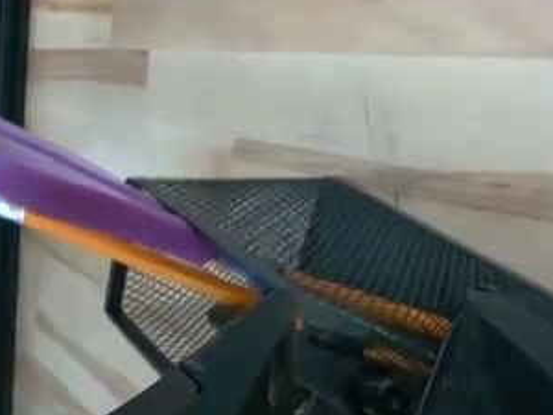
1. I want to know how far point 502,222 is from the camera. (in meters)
0.208
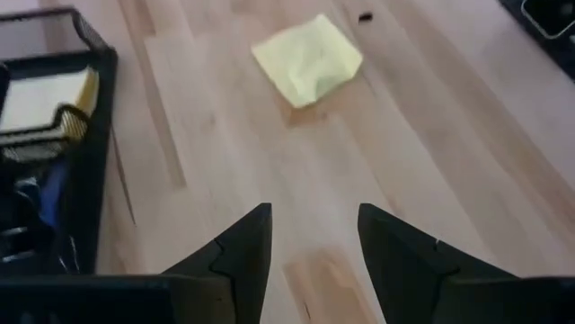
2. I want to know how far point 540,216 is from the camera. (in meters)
0.201
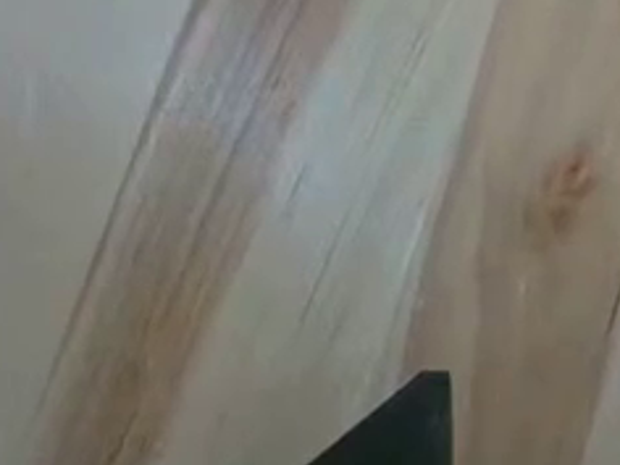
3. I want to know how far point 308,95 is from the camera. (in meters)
0.130
